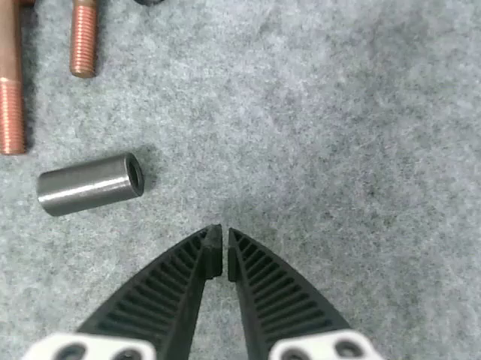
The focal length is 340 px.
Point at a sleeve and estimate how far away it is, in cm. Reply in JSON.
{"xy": [91, 183], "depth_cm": 12.5}
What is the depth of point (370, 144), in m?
0.141
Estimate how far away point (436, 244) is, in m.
0.137
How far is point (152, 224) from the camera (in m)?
0.138
